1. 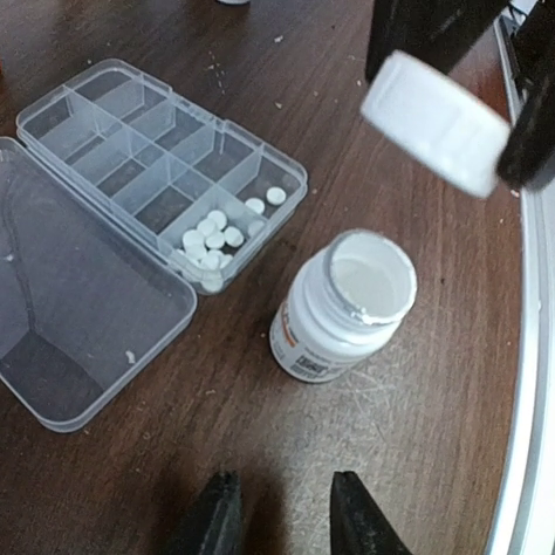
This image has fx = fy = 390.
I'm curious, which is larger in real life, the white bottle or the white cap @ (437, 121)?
The white bottle.

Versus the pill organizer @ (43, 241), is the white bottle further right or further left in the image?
Right.

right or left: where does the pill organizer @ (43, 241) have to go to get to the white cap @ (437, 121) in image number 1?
Right.

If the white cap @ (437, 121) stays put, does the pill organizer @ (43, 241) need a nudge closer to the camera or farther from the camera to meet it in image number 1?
Closer.

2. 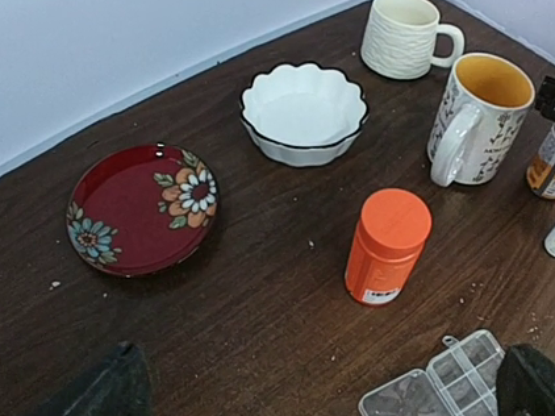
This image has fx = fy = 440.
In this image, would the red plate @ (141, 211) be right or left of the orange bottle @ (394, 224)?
Left.

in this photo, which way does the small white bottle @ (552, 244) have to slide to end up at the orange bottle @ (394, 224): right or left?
Left.

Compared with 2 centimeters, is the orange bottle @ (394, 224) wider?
Yep.

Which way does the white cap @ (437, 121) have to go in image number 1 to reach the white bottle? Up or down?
Down.

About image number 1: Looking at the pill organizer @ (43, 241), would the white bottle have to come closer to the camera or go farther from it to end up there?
Farther.

